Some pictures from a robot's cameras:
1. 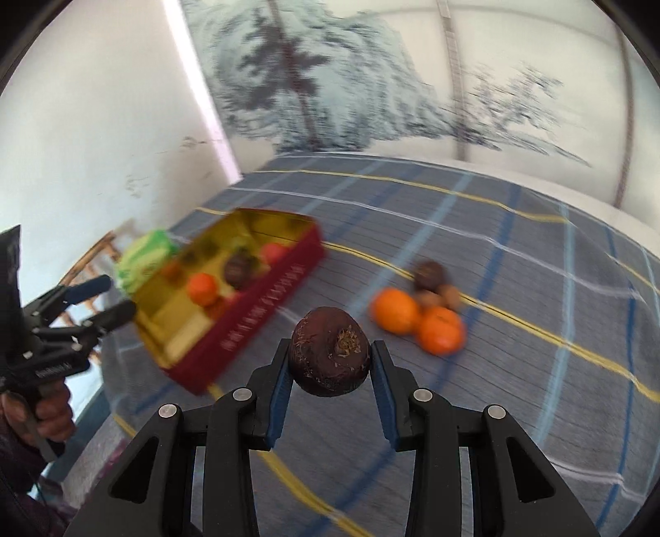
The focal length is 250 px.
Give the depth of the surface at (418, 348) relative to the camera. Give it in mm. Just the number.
201

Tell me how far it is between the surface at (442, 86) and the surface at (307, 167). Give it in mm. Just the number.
432

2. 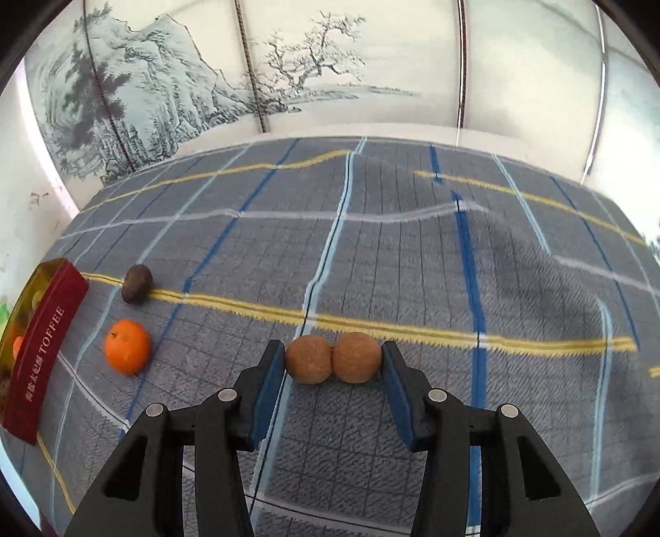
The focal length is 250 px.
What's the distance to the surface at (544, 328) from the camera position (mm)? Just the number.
120

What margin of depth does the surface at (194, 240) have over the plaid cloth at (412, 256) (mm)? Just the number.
46

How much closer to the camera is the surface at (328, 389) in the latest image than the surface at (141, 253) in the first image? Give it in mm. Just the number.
231

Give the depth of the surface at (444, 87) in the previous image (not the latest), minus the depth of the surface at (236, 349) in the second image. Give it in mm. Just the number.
326

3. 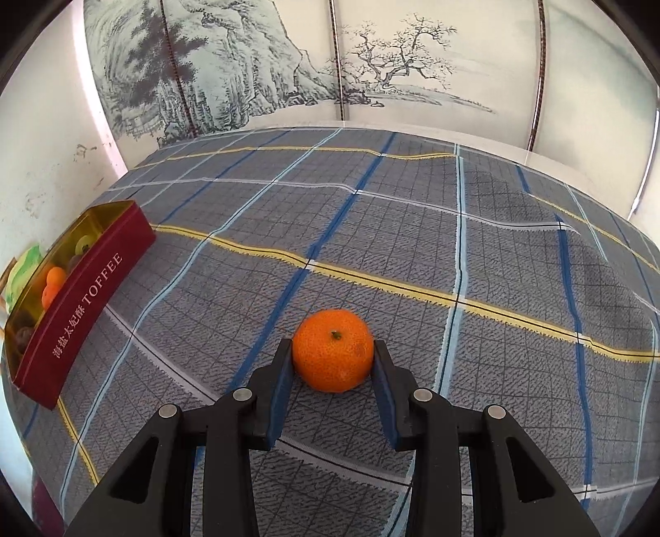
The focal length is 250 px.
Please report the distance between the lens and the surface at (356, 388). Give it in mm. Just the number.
119

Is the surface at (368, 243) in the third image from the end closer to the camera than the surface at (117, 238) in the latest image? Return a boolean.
False

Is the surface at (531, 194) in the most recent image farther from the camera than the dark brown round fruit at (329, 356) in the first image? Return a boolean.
True

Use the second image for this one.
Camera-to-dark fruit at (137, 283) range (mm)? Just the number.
166

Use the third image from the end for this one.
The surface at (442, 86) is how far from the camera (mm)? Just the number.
470

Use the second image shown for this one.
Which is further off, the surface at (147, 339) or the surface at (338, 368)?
surface at (147, 339)

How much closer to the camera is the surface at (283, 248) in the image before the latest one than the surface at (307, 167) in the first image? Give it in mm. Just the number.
413

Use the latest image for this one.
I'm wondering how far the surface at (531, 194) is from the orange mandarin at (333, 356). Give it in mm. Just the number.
319

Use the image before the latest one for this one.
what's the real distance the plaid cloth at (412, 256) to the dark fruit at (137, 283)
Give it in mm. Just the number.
220

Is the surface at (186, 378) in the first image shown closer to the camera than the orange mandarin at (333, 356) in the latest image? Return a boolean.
False

